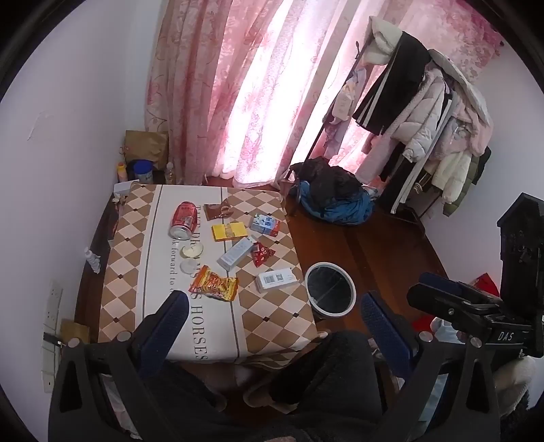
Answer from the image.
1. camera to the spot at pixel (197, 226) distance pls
About 60.0cm from the camera.
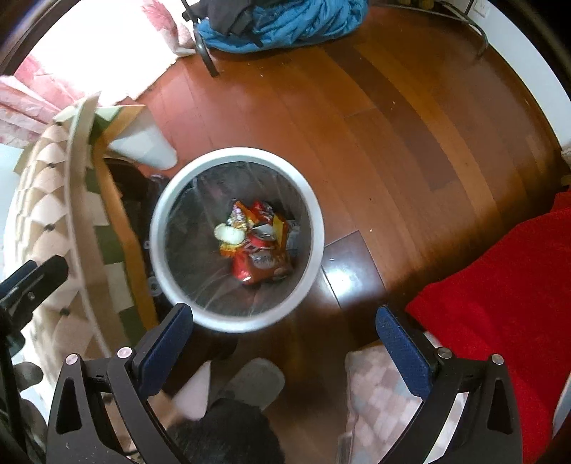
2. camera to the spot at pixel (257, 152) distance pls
About 27.7cm from the camera.
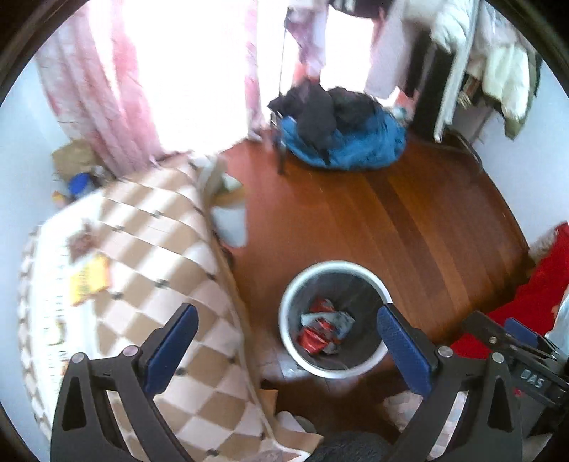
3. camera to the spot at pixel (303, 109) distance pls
About 75.2cm from the camera.
